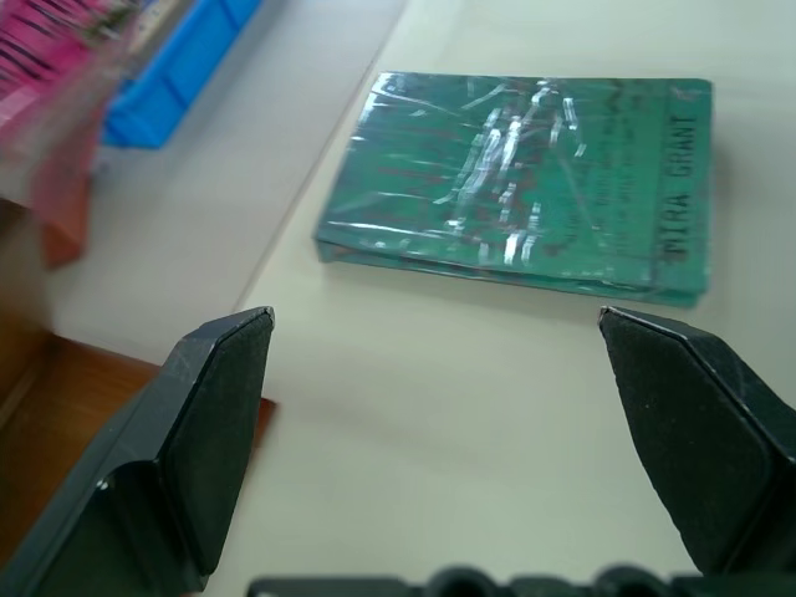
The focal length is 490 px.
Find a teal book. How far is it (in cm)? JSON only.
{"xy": [567, 185], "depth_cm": 30.8}
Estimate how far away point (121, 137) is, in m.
0.461
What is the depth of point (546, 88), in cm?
34.8
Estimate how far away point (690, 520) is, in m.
0.074
